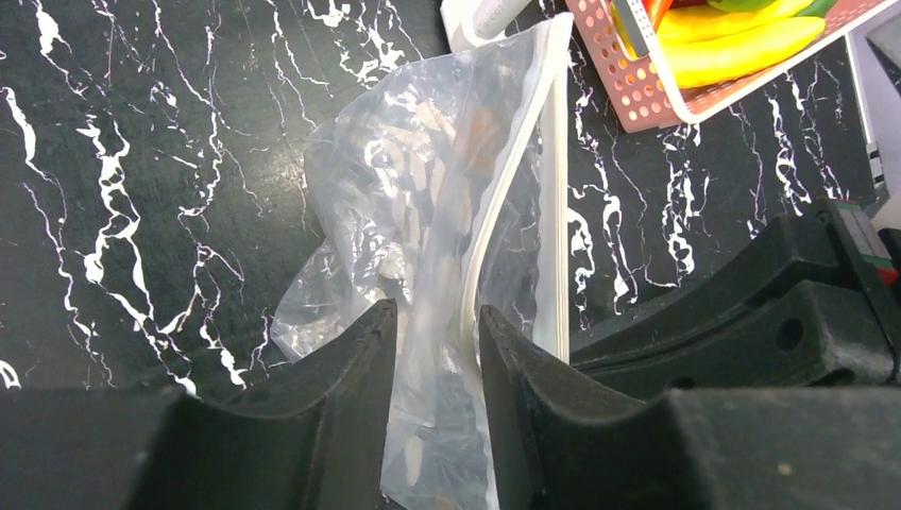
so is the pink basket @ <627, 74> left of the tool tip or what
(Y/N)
N
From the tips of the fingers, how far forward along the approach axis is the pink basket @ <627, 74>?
28 centimeters from the fingertips.
